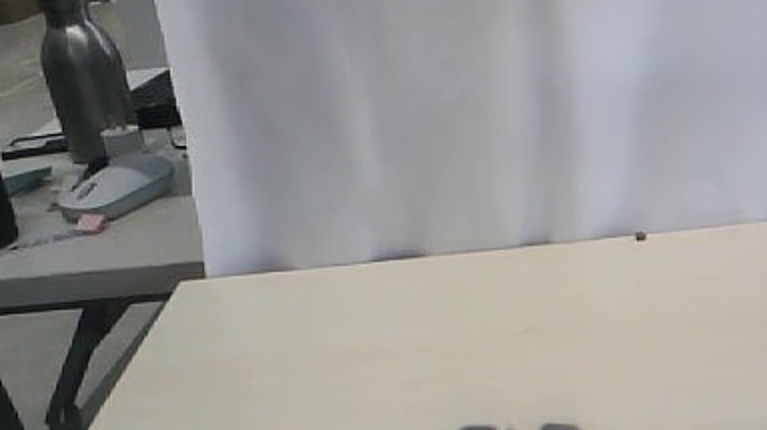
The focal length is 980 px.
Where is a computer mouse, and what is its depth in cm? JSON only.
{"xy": [137, 179], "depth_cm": 93.0}
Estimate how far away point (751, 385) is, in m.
0.514
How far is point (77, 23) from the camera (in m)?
0.968
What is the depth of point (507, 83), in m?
0.634
